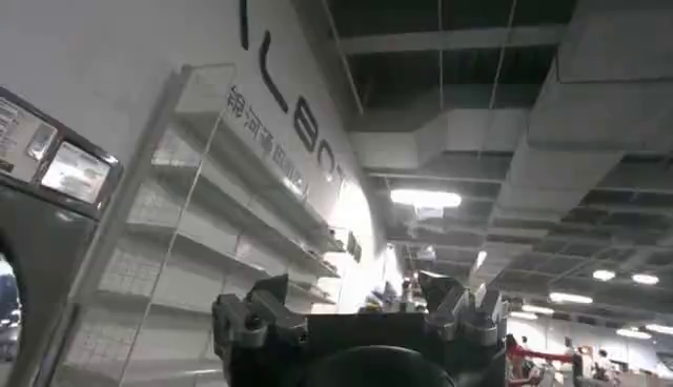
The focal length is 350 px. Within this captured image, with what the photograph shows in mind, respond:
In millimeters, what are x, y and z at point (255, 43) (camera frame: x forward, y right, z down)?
(2630, -650, -1187)

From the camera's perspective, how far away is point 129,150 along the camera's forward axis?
5.725 feet

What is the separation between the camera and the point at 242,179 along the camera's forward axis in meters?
2.645

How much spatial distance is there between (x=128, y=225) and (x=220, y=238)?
32.16 inches

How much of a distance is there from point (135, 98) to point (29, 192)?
4.502ft

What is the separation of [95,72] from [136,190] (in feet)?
1.857

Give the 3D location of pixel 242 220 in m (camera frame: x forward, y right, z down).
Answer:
(2.523, -0.712, 0.144)

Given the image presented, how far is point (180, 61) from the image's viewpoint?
198.9 cm

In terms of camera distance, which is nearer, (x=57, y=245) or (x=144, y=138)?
(x=57, y=245)

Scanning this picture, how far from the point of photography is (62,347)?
1412 millimetres

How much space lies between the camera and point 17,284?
1.870 feet

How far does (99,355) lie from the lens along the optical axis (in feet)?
4.990

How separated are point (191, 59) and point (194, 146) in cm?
52.0

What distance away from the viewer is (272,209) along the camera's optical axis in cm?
315.9

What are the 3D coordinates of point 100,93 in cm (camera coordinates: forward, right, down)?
(157.6, -109.9, -49.0)

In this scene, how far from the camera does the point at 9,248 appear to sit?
555 millimetres

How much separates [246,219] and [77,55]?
4.414ft

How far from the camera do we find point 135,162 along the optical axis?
178.0 cm

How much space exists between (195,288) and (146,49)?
1.425 metres

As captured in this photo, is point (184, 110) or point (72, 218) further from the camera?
point (184, 110)

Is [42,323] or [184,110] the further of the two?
[184,110]
